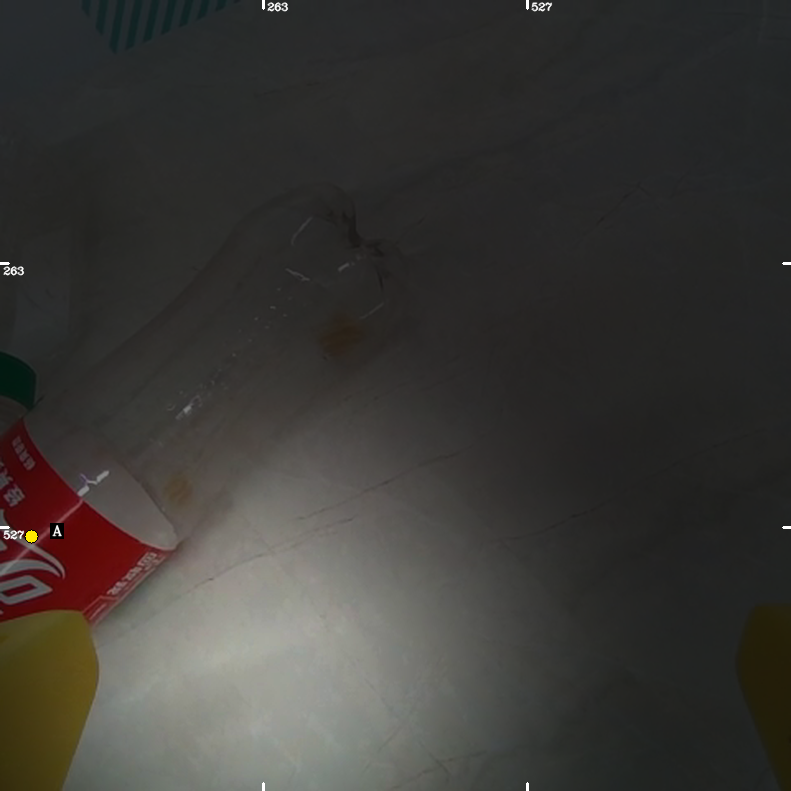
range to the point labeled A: 17.3 centimetres
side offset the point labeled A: 10.2 centimetres to the left
